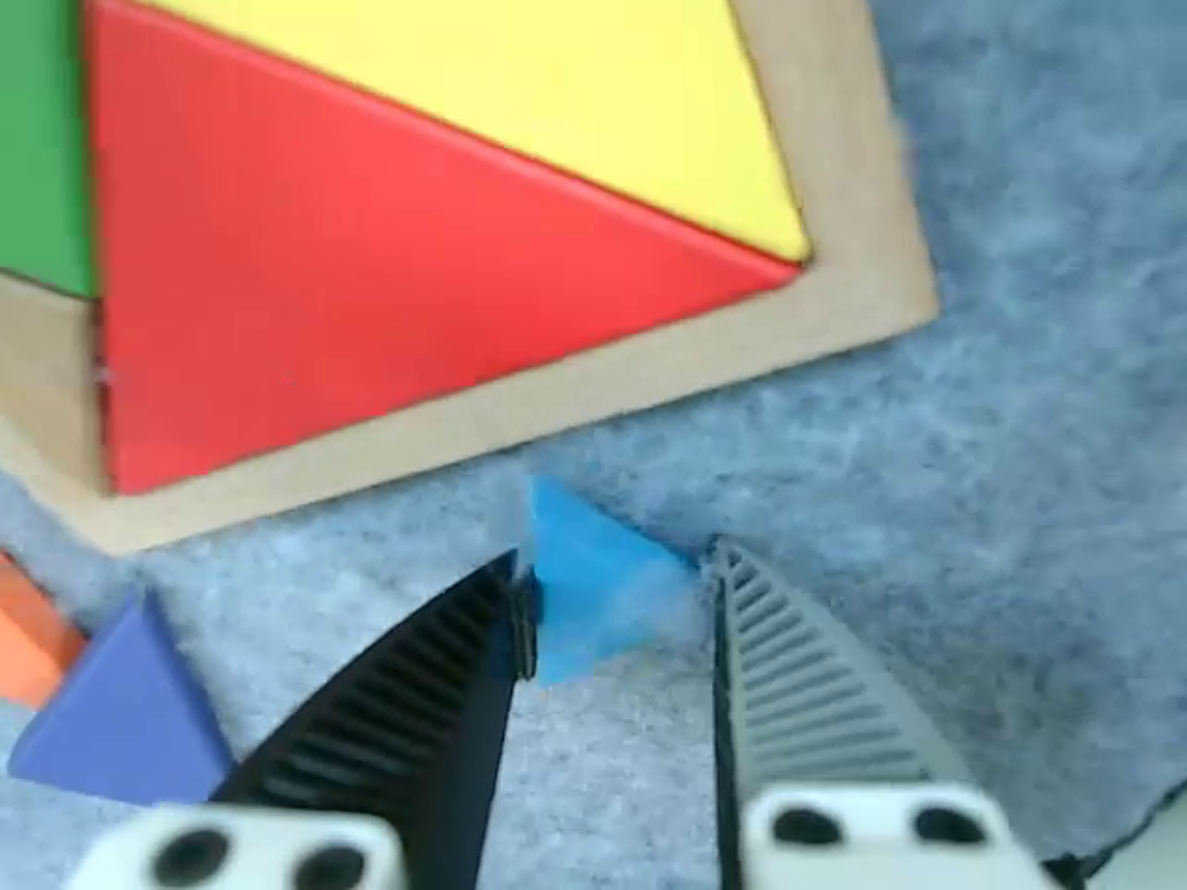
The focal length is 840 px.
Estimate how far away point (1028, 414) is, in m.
0.100
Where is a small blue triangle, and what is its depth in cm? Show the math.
Location: (612, 584)
Edges: (538, 580), (694, 574)
Apparent size = √((694 - 538)² + (580 - 574)²) = 156 px
Actual size ≈ 2.2 cm
Distance from the camera = focal length × actual size / apparent size = 840 × 2.2 / 156 = 11.8 cm
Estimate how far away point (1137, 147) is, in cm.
8.0
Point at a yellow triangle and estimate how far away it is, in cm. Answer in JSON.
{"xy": [633, 93], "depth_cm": 7.4}
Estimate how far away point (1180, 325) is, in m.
0.091
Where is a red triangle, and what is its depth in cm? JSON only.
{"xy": [327, 260], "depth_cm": 9.0}
